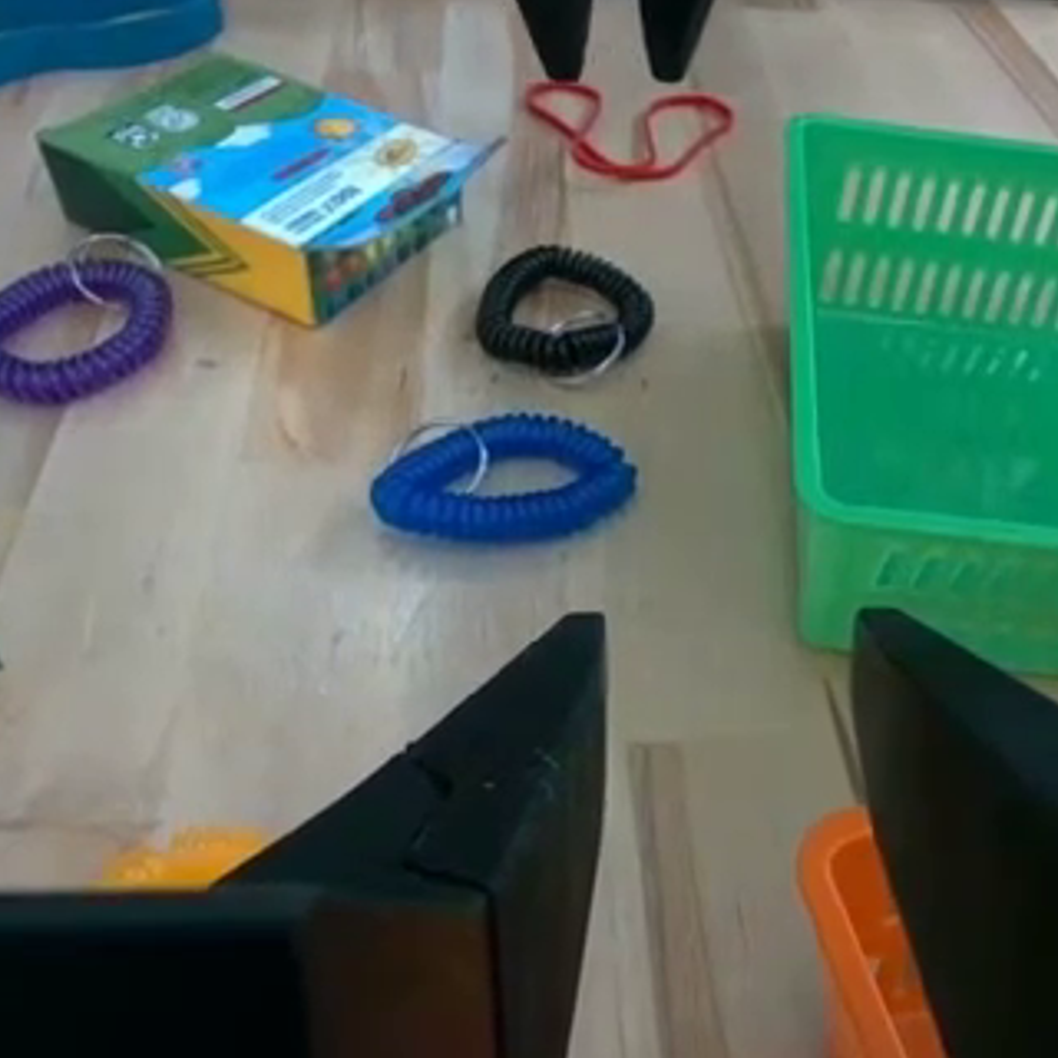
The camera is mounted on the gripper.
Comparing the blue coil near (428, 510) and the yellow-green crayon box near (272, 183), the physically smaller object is the blue coil.
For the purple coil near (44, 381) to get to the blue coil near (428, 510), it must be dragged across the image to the right.
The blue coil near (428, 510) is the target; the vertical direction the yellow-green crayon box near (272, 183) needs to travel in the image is down.
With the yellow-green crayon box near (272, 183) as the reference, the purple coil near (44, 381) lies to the left in the picture.
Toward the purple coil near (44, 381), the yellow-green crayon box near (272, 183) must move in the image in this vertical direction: down.
